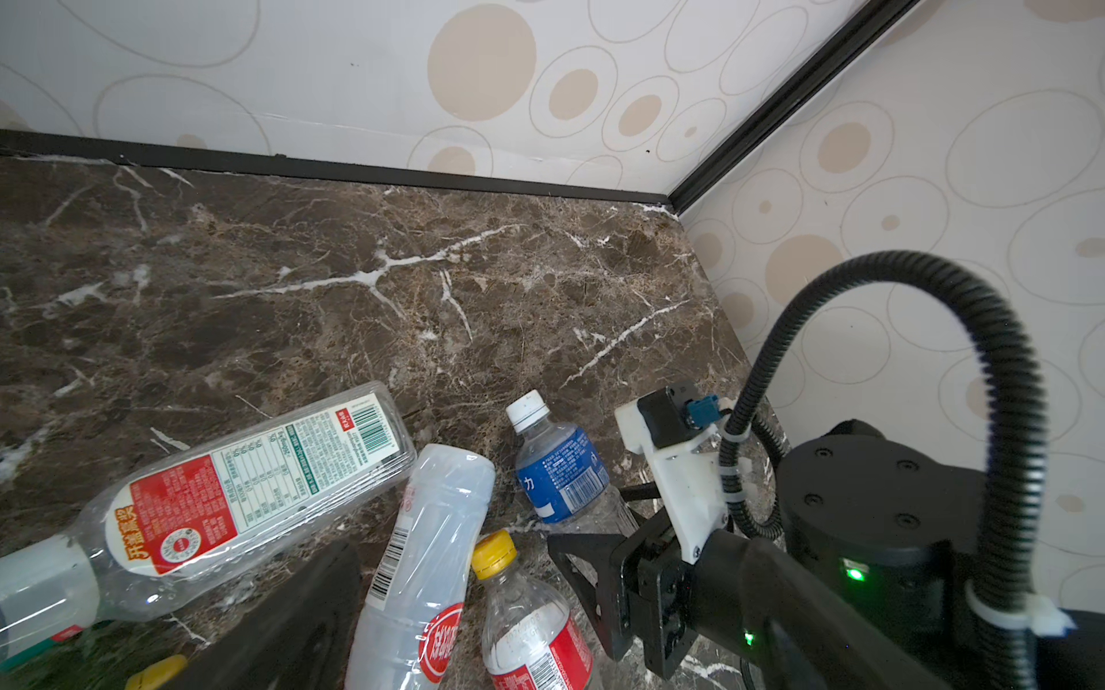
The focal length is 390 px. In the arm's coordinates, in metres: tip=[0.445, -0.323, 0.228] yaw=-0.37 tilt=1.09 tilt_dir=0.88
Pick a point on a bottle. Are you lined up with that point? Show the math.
Bottle: pixel (408, 624)
Spot straight below the gripper: (396, 576)
Offset right in the picture ≈ 0.009 m
Offset up in the picture ≈ -0.021 m
Picture right, in the arm's axes = (cos(yaw), sin(yaw)) = (cos(-0.37), sin(-0.37)) = (0.932, -0.362)
Picture up, in the arm's axes = (-sin(yaw), cos(yaw)) = (0.362, 0.932)
Move = offset right · picture right + offset up · picture up = 0.009 · (0.932, -0.362) + (-0.021) · (0.362, 0.932) = (0.001, -0.023) m
Target = tip + move = (0.445, -0.323) + (0.001, -0.023) = (0.446, -0.346) m
Distance to move = √(0.001² + (-0.023)²) = 0.023 m
Lined up (within 0.02 m)? 0.023 ≥ 0.02, so no
